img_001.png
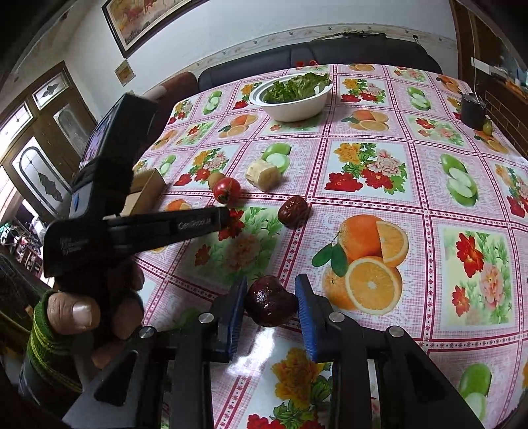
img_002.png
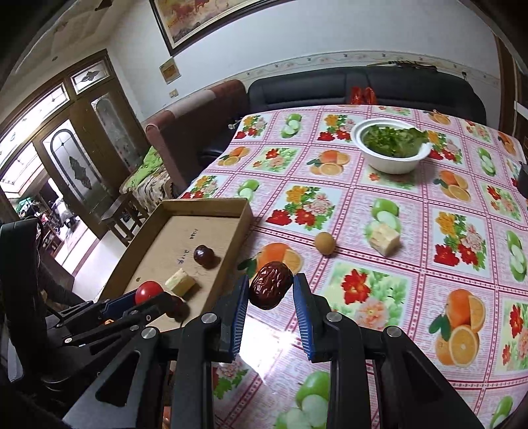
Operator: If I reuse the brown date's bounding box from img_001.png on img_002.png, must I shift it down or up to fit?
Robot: Down.
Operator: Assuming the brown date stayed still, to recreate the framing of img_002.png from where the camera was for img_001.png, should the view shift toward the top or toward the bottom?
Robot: Toward the top.
